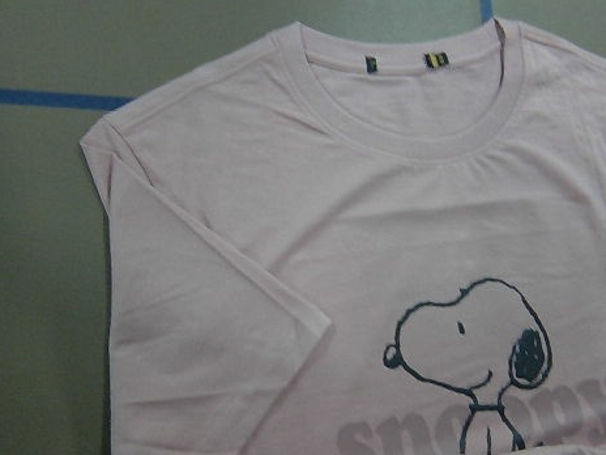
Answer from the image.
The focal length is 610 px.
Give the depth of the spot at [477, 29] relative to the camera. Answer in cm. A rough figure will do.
Estimated at 47 centimetres.
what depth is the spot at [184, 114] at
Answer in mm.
About 412 millimetres from the camera.
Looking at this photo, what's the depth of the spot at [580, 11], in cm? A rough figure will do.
It's roughly 50 centimetres from the lens.
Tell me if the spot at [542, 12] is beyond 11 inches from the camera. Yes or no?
yes
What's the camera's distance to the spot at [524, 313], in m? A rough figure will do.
0.42 metres from the camera.
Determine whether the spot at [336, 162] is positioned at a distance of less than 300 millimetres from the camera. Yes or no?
no
